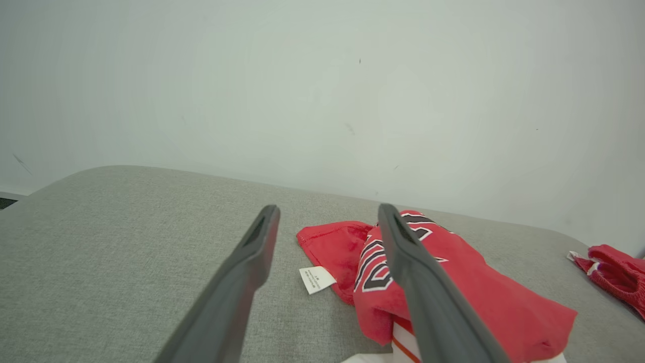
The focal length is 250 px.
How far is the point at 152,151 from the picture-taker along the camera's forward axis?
0.611 m

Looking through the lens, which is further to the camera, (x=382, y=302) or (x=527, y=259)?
(x=527, y=259)

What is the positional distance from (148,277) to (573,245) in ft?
2.262

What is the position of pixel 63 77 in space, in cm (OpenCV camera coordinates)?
(-58.1, -22.2, 52.9)

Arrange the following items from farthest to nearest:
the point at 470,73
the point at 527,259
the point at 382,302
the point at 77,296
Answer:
the point at 470,73 → the point at 527,259 → the point at 77,296 → the point at 382,302

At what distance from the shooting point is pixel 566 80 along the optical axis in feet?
1.985

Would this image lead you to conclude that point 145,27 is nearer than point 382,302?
No

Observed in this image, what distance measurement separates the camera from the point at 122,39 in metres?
0.504

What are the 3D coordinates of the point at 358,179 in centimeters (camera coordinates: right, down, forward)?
(10.1, 1.1, 66.5)

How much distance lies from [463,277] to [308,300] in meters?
0.127

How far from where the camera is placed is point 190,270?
222mm

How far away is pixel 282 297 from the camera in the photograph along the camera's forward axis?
0.707 ft

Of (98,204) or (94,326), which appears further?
(98,204)

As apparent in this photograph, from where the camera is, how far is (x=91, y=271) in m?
0.202

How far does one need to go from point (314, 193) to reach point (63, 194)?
1.093ft

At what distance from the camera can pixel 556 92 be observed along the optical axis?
0.616 metres

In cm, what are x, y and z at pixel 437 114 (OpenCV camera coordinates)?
(29.1, -15.2, 61.3)

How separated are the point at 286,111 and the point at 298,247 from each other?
0.387 meters

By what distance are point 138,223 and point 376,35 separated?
55.2 cm

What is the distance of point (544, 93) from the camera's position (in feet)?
2.015

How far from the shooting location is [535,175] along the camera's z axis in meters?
0.708

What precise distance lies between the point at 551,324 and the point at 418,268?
171 millimetres

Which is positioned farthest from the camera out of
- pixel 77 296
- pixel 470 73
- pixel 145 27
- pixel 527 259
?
pixel 470 73
